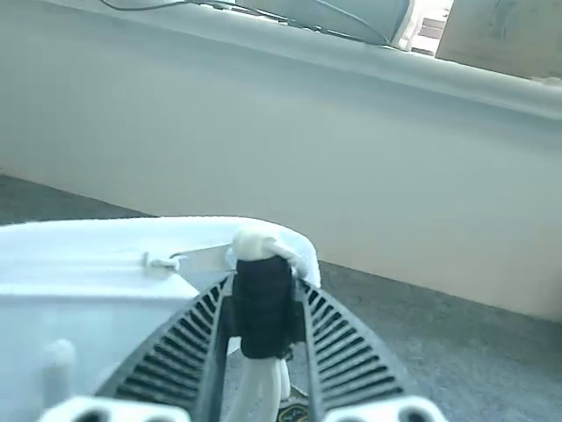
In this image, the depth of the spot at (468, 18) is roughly 45.2 centimeters.
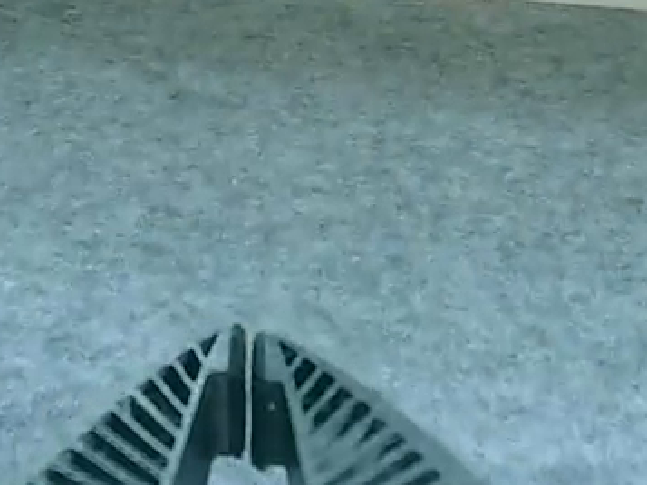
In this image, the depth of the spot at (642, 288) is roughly 28.5 centimeters.
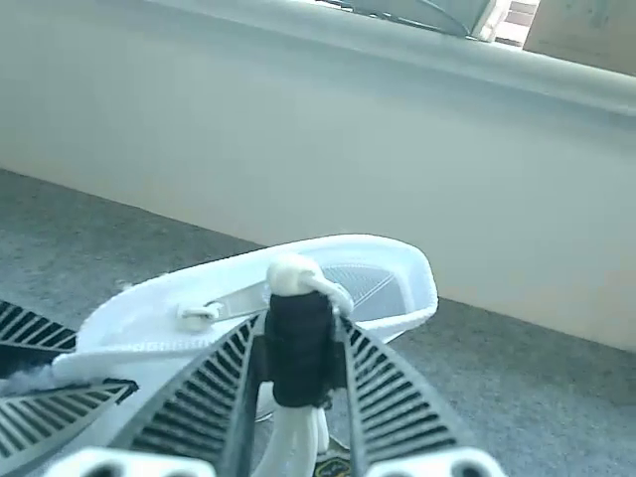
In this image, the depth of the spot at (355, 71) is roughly 44.2 centimeters.
